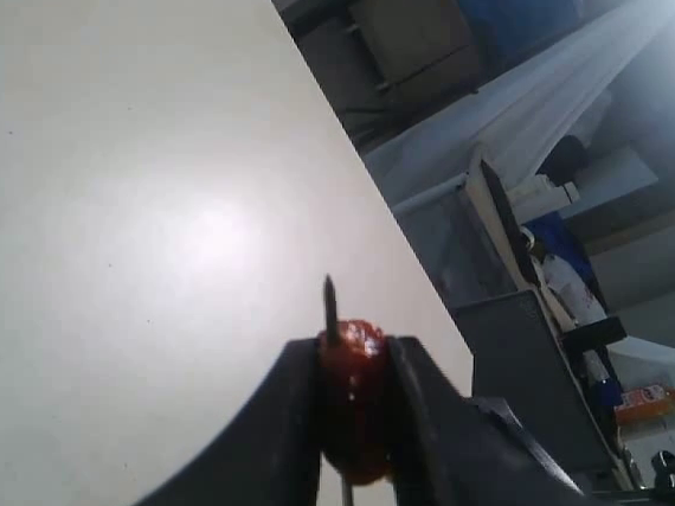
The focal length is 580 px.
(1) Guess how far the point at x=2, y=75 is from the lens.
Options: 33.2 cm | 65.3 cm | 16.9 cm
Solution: 33.2 cm
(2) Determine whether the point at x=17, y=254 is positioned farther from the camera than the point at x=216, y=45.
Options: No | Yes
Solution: No
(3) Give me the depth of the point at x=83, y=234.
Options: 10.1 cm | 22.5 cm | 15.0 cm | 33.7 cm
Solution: 33.7 cm
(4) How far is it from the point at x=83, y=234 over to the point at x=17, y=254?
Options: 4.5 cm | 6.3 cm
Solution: 4.5 cm
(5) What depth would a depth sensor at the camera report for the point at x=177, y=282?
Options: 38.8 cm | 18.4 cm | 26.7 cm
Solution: 38.8 cm
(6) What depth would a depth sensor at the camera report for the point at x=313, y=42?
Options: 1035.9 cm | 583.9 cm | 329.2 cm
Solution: 329.2 cm
